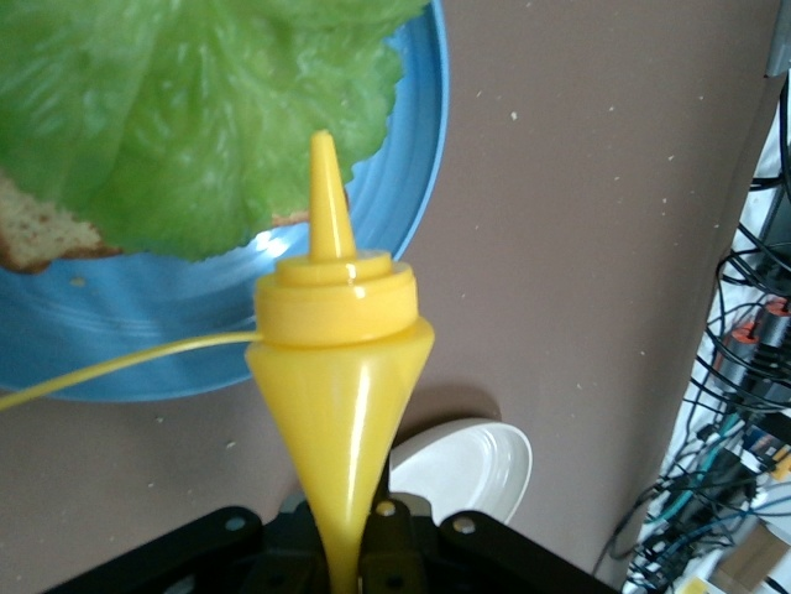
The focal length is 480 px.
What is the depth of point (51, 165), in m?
0.111
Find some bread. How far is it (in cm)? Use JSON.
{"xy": [40, 234], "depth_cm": 14.2}
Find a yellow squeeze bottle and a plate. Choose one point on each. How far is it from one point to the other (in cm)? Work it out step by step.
Yellow squeeze bottle: at (336, 364), depth: about 10.2 cm
Plate: at (80, 314), depth: about 17.1 cm
Offset in the image plane: about 10.2 cm
Depth offset = 17.1 - 10.2 = 6.9 cm
Total distance = sqrt(offset in the image plane^2 + depth offset^2) = sqrt(10.2^2 + 6.9^2) = 12.3 cm
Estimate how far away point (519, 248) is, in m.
0.300
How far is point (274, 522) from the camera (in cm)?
11.9
